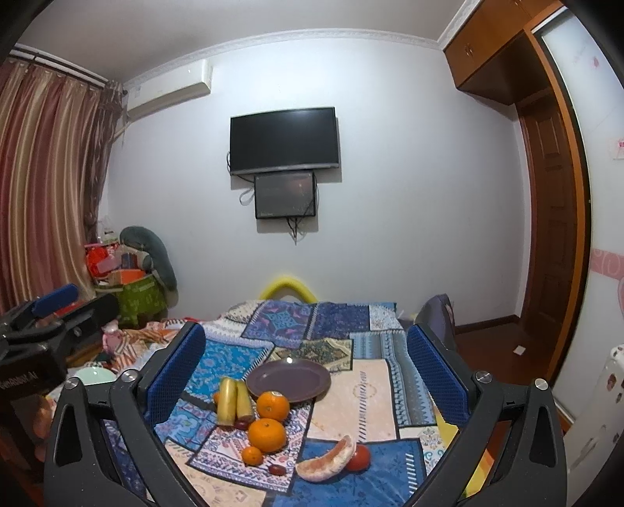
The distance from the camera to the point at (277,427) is 0.33m.
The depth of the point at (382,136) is 1.44m.
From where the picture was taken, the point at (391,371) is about 0.51m away.
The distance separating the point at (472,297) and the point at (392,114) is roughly 1.52m.
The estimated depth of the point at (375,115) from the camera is 1.42m.
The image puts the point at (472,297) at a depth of 1.58m.
